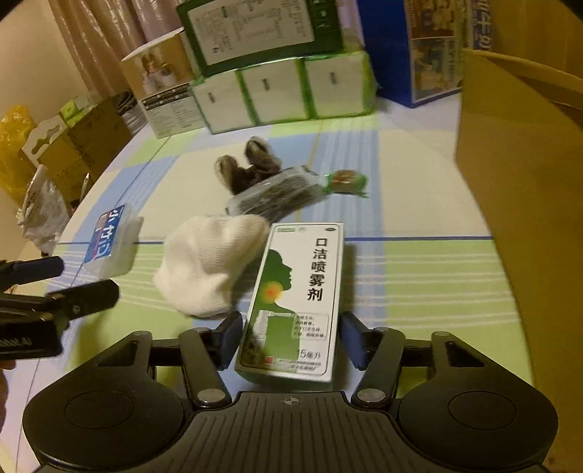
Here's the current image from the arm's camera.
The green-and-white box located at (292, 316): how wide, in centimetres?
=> 4.6 cm
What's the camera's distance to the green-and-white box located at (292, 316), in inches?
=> 5.3 in
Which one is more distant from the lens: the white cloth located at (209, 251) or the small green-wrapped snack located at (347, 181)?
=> the small green-wrapped snack
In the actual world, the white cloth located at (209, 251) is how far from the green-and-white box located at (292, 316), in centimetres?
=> 8.4 cm
